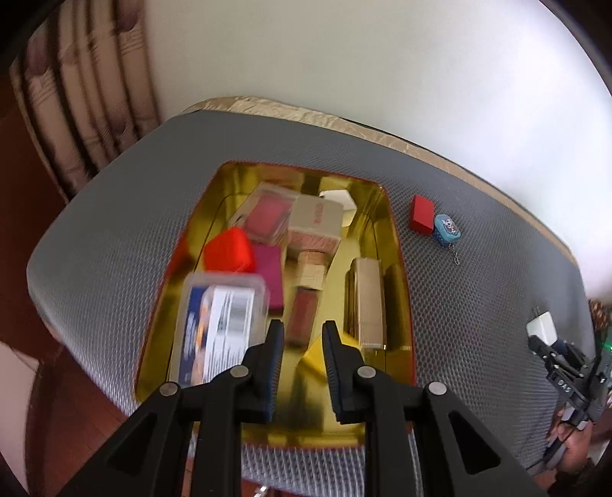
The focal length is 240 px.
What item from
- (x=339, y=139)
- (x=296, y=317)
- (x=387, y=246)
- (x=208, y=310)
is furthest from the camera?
(x=339, y=139)

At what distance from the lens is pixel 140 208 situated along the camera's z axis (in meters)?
0.268

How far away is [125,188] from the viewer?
289 millimetres

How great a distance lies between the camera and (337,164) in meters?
0.352

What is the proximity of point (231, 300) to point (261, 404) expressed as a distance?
96 mm

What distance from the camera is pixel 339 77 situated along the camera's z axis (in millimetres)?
392

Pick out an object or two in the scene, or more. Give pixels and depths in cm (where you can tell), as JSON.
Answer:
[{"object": "gold-lined tin", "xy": [386, 207], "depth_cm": 23.9}, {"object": "clear labelled box", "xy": [218, 325]}, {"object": "blue keychain charm", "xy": [446, 228], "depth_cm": 27.1}, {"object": "lip gloss tube", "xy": [306, 310], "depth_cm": 18.8}, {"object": "gold case", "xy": [365, 302], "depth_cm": 19.1}, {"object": "red block", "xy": [422, 213], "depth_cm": 28.8}]

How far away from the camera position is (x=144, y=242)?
0.239 metres

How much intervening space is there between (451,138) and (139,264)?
0.637 meters

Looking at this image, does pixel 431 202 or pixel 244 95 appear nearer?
pixel 431 202

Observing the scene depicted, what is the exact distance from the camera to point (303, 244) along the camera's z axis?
22.1 cm

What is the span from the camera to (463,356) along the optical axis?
0.200 metres

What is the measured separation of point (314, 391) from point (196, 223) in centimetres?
18.0

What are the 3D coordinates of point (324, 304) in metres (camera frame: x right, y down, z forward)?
(0.021, 0.041, 0.217)

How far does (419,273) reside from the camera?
0.255 meters

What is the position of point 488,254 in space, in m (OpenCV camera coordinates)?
(0.296, -0.012, 0.286)

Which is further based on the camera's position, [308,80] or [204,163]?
[308,80]

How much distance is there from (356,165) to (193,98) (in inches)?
21.80
